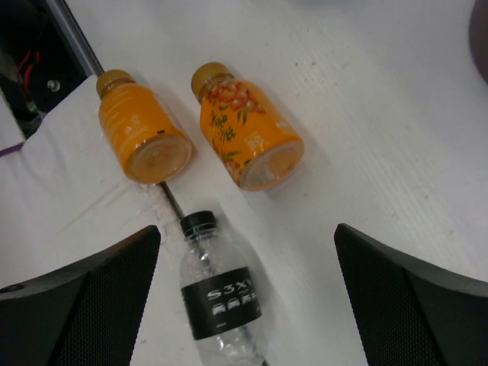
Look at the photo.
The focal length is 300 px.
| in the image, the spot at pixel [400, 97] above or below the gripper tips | above |
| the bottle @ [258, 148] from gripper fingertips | 8cm |
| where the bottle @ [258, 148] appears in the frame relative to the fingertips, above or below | above |
